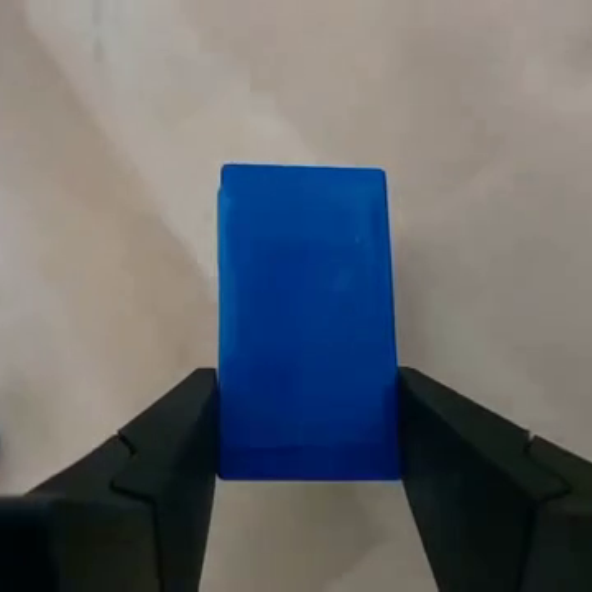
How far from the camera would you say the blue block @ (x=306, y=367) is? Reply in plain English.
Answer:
The distance from the camera to the blue block @ (x=306, y=367) is 10 cm.
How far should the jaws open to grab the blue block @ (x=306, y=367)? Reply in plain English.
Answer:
The blue block @ (x=306, y=367) has a width of 3 cm.
